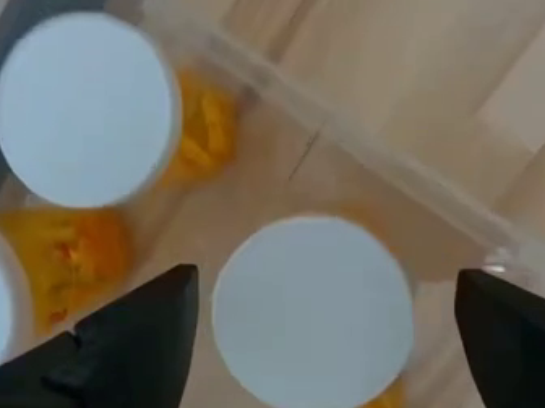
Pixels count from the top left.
Operator: Is the camera closer to point (107, 323) than to point (505, 195)?
(1) No
(2) Yes
Robot: 2
Operator: How much distance separates the camera from point (341, 211)?
(1) 39 mm
(2) 180 mm
(3) 84 mm
Robot: 2
Operator: Tell me how far into the scene point (214, 306) sits, measured from the camera.
(1) 112 mm
(2) 365 mm
(3) 203 mm
(4) 62 mm
Robot: 1
Operator: Let me check the distance from point (214, 306) to point (419, 101).
(1) 99 mm
(2) 63 mm
(3) 41 mm
Robot: 1
Operator: Need depth of point (419, 101) from the camera.
(1) 168 mm
(2) 97 mm
Robot: 1
Operator: What is the distance between the camera and point (292, 174)?
(1) 182 mm
(2) 367 mm
Robot: 1
Operator: How far does point (216, 12) lie from the point of view of this shot?
(1) 179 mm
(2) 370 mm
Robot: 1
